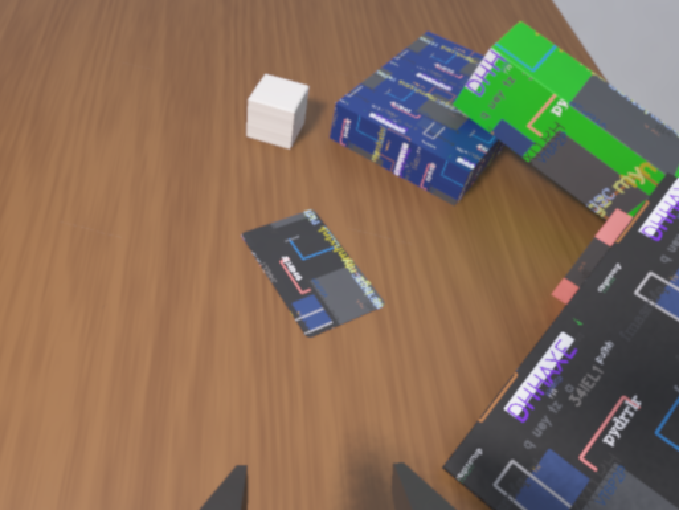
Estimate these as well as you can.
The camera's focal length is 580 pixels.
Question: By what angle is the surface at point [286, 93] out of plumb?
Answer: ~90°.

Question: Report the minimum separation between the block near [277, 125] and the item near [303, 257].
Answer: ~6.2 centimeters.

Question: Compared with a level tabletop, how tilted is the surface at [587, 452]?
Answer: ~21°.

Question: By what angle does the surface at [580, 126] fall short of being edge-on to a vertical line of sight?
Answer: ~0°.

